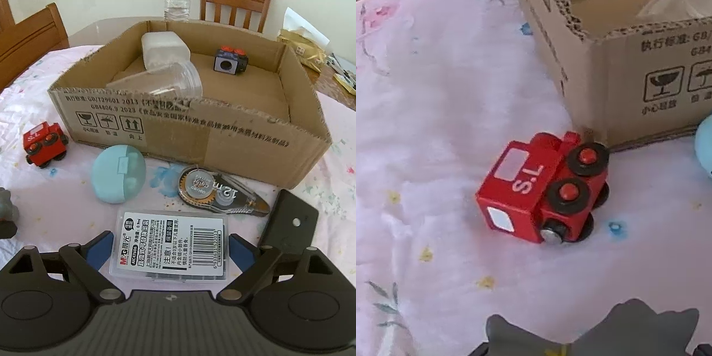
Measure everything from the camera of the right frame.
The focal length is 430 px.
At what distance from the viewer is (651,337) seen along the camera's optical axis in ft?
0.404

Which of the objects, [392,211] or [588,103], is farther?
[392,211]

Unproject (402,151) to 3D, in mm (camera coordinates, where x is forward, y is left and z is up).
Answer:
(242, 76, 17)

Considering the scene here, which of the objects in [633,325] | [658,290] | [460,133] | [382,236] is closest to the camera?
[633,325]

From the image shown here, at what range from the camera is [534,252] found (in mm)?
197

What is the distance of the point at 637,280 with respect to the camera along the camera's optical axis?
0.601 ft

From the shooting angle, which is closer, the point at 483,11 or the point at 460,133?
the point at 460,133

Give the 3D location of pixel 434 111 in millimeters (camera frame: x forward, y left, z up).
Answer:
(259, 61, 41)

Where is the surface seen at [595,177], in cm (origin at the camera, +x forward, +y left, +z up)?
(18.8, -2.6, 0.0)

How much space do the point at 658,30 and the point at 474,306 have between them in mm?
142

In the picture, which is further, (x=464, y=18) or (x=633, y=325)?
(x=464, y=18)

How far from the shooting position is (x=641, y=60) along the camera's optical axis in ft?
0.589

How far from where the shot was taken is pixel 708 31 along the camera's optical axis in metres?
0.174

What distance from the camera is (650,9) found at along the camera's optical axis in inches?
8.40

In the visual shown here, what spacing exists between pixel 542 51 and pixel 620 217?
0.125m

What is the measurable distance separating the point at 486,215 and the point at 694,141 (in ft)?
0.390

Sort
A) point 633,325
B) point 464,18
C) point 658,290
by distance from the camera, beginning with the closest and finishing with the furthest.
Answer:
point 633,325 < point 658,290 < point 464,18

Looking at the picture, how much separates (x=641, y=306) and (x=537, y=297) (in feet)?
0.202

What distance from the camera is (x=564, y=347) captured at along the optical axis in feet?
0.420

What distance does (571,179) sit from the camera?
7.33 inches

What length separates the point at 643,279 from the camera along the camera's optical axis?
0.183m

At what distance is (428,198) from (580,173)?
0.269 ft

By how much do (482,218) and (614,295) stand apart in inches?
2.88
